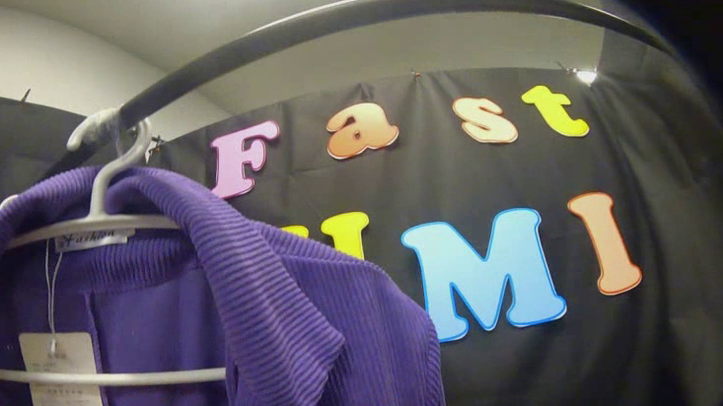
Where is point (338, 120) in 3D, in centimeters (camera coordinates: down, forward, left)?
(-30.2, 99.1, 6.0)

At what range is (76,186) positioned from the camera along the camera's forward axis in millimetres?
121

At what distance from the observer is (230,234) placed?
0.117 m

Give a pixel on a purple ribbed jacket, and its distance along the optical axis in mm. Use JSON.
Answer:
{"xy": [283, 353], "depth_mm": 100}

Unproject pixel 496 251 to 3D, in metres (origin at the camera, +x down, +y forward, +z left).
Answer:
(0.107, 0.673, -0.313)

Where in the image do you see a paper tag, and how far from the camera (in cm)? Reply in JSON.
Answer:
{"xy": [65, 392], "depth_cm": 7.9}

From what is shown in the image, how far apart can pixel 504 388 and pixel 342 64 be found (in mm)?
2731

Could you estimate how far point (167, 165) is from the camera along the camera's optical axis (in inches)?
41.62

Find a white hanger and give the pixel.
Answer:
[103,223]

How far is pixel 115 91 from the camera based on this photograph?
5.241 ft

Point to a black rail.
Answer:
(341, 13)

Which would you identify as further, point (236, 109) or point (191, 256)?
point (236, 109)

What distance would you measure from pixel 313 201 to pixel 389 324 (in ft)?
2.347

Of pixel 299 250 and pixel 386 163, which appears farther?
pixel 386 163

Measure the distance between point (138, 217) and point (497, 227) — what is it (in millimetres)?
720

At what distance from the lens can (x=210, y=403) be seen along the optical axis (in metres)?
0.113

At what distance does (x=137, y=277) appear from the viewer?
0.127 m

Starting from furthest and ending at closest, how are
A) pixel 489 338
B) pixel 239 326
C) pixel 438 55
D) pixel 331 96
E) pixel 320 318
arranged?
pixel 438 55
pixel 331 96
pixel 489 338
pixel 320 318
pixel 239 326

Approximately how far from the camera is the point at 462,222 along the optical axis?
2.411ft

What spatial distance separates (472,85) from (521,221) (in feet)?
1.895

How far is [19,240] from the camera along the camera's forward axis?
3.66 inches
